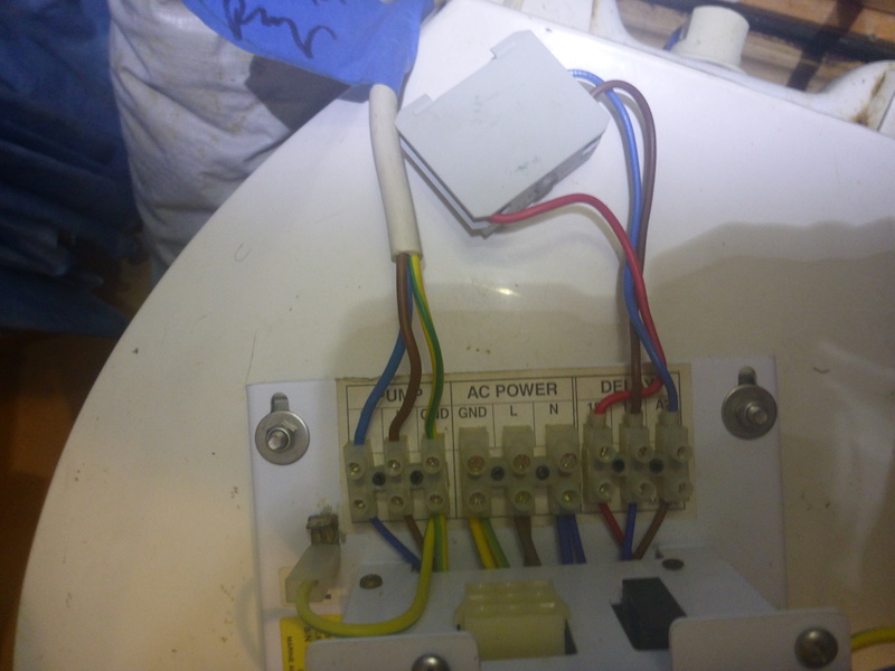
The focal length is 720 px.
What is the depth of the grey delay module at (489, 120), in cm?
23.3
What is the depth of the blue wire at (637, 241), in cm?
19.2
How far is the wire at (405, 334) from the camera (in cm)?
18.8
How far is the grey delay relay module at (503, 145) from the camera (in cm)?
19.6
